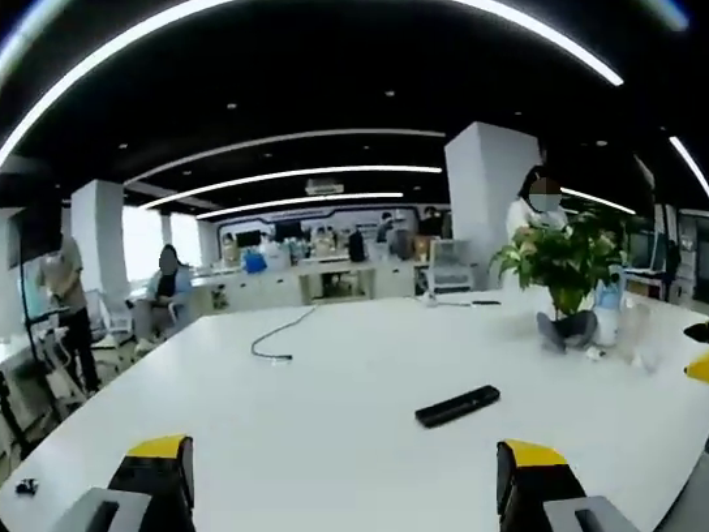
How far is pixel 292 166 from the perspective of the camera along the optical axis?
448.2 centimetres

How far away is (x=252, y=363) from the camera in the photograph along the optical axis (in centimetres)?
58.6

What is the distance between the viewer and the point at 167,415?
34.9 cm

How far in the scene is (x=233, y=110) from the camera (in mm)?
2454

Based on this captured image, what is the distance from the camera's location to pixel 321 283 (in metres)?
4.02

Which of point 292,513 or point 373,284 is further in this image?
point 373,284

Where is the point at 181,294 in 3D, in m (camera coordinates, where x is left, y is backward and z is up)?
(1.609, -2.202, -0.213)

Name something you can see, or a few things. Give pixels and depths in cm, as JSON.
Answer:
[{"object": "wide white table", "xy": [309, 399], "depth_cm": 42.3}]

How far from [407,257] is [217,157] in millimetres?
3135

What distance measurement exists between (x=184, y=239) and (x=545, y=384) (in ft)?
17.49

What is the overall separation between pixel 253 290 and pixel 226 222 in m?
2.74

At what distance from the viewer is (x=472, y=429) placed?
0.30 metres

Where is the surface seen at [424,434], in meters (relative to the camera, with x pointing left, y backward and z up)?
(-0.095, -0.308, -0.221)

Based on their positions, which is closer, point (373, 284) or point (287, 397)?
point (287, 397)

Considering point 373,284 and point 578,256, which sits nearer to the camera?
point 578,256

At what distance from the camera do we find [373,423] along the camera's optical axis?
0.35 meters

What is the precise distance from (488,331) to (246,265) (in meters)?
3.09

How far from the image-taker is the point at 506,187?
270.7 centimetres
